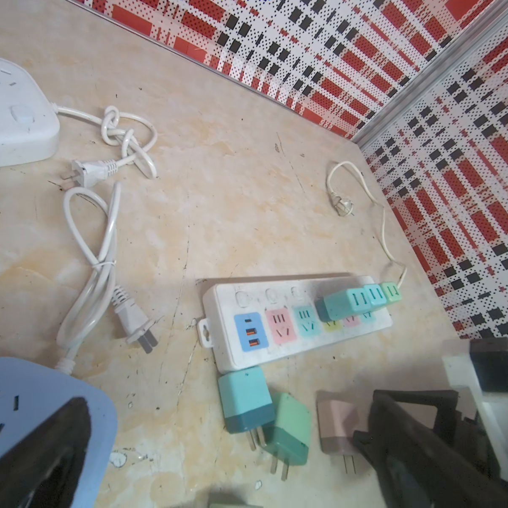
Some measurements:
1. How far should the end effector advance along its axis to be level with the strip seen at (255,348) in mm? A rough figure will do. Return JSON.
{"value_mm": 144}
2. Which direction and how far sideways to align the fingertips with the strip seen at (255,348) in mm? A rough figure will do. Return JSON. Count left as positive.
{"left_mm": -27}
